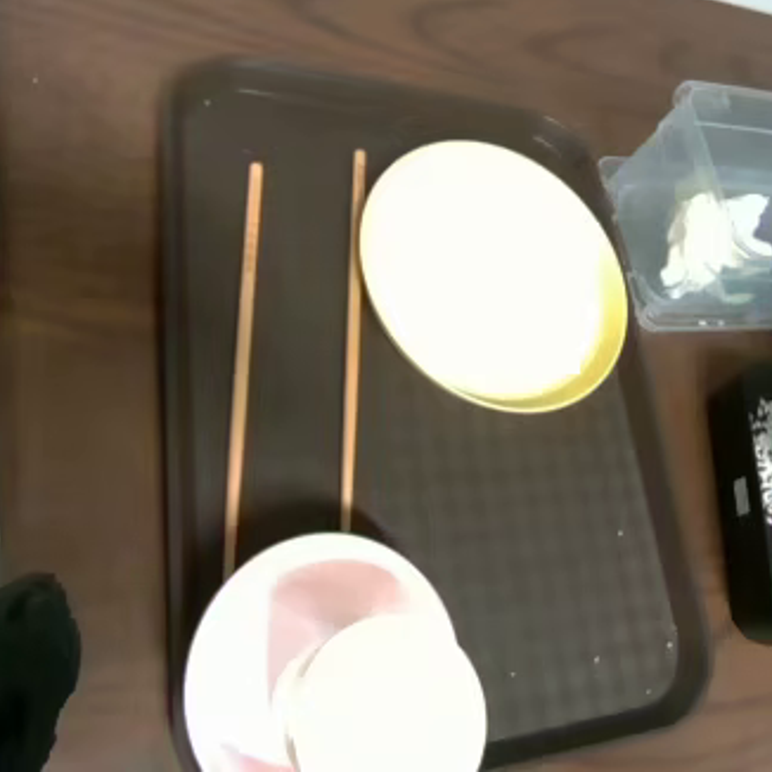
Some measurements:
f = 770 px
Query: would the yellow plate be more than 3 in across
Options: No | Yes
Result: Yes
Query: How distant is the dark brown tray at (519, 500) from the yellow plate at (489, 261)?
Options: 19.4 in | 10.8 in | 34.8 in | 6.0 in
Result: 6.0 in
